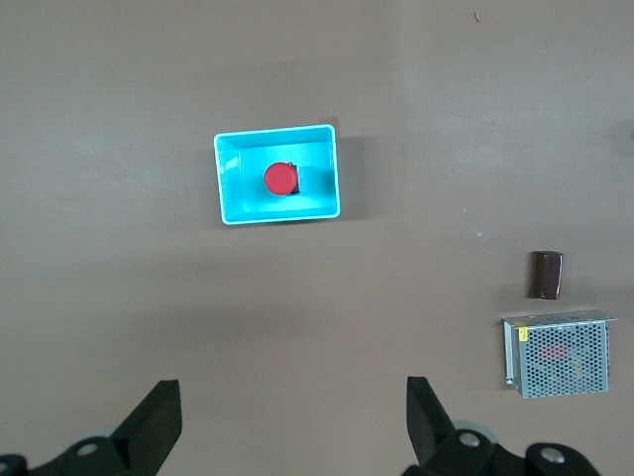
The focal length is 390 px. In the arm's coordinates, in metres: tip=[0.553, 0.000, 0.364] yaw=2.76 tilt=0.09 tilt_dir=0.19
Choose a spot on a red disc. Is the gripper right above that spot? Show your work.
Red disc: pixel (280, 176)
Going straight down, the gripper lands at: (334, 249)
Gap right in the picture ≈ -0.057 m
Gap up in the picture ≈ 0.099 m
Picture right, in the arm's axes = (cos(yaw), sin(yaw)) = (cos(2.76), sin(2.76)) = (-0.928, 0.372)
Picture up, in the arm's axes = (-sin(yaw), cos(yaw)) = (-0.372, -0.928)
Move = gap right × picture right + gap up × picture up = -0.057 × (-0.928, 0.372) + 0.099 × (-0.372, -0.928) = (0.016, -0.113) m
New position = tip + move = (0.553, 0.000) + (0.016, -0.113) = (0.569, -0.113) m
Distance to move = √(0.016² + (-0.113)²) = 0.114 m
Lined up (within 0.02 m)? 0.114 ≥ 0.02, so no
